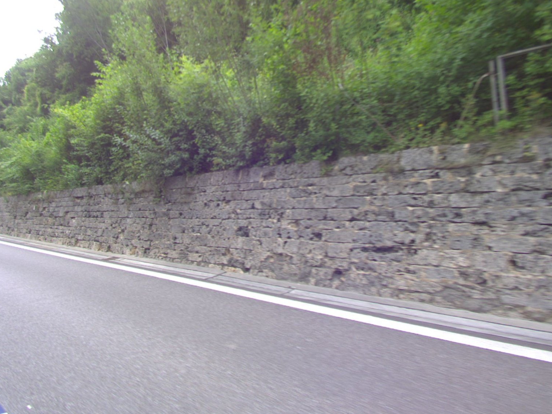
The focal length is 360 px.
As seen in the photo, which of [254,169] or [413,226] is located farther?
[254,169]

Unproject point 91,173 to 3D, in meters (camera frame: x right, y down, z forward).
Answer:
(-7.19, -1.26, 13.81)

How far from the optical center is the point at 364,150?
6.64m

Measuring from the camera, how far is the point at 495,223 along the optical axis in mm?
5010

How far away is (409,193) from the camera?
5.76m

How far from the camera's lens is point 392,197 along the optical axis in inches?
233

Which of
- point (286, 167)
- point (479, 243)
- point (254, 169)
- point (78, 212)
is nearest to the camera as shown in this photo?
point (479, 243)

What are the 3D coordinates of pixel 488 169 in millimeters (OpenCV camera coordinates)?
(2923, -510, 5165)

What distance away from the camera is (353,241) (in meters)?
6.17

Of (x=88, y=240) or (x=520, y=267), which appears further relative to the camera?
(x=88, y=240)

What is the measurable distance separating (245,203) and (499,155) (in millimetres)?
4717

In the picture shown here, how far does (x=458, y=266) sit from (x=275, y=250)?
10.5 feet

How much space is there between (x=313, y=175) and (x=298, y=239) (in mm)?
1214

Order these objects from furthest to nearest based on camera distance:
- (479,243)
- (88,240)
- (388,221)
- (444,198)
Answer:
(88,240) > (388,221) > (444,198) > (479,243)

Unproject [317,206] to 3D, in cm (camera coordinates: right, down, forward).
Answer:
(76, -1, 678)

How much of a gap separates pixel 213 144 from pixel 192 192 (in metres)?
1.37

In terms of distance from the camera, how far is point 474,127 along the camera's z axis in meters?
5.49

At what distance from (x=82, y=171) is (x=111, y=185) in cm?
293

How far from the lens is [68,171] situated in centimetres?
1567

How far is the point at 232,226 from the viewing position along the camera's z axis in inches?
317

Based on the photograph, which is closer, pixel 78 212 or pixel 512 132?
pixel 512 132

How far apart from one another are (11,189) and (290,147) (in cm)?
2017

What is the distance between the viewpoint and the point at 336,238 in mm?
6327
